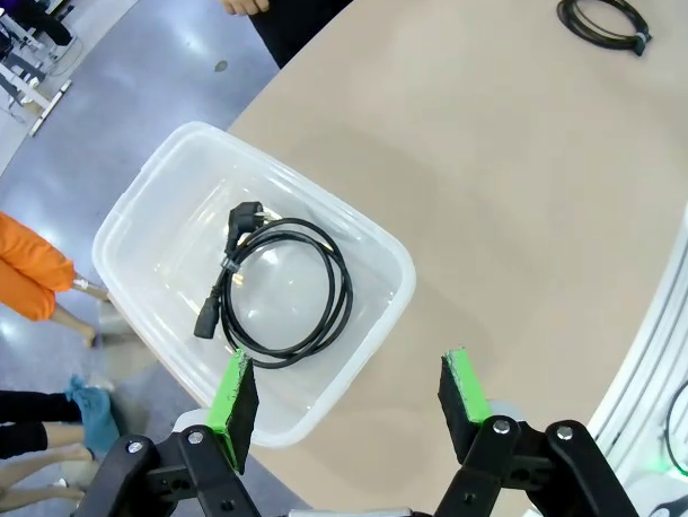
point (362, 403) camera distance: 0.409 metres
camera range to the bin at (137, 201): 0.435 metres
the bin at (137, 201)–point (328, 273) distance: 0.242 metres
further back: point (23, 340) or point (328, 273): point (23, 340)
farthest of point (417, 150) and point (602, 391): point (417, 150)
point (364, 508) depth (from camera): 0.371 metres
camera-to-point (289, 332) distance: 0.444 metres
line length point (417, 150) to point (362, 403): 0.303 metres
